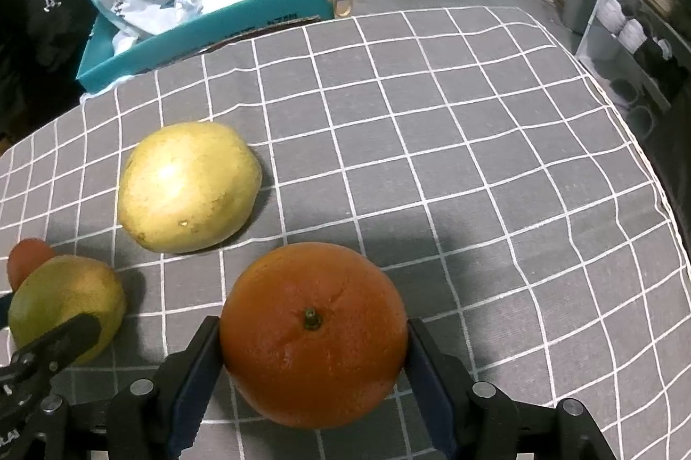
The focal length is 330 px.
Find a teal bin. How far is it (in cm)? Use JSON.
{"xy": [304, 1], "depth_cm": 32.1}
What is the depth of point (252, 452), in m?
0.14
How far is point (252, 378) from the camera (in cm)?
9.0
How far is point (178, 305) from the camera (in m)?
0.18
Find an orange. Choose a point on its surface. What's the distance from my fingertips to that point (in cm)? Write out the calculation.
Where the fingertips would meet: pixel (315, 332), depth ≈ 12.9 cm
Orange: pixel (313, 323), depth ≈ 8.8 cm
Forward = object depth - fingertip depth = 8.8 - 12.9 = -4.1 cm
Right of the fingertips ≈ -0.1 cm
Down from the fingertips ≈ -1.4 cm
Straight-line distance = sqrt(forward^2 + right^2 + down^2) = sqrt((-4.1)^2 + (-0.1)^2 + (-1.4)^2) = 4.3 cm
